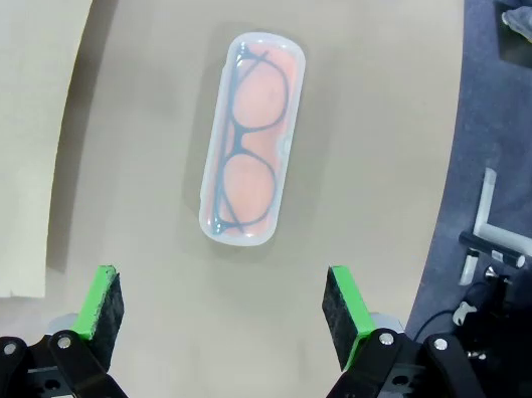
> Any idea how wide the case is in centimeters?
6.5 cm
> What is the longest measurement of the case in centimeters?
17.8 cm
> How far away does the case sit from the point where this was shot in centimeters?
29.0 cm
